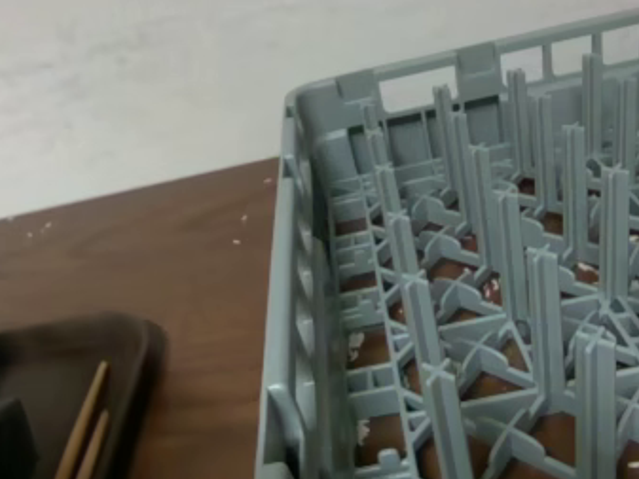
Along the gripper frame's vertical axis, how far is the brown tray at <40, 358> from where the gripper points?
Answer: down by 179 millimetres
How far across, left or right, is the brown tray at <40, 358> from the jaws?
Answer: left by 206 millimetres
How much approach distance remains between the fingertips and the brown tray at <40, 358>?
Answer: around 259 millimetres
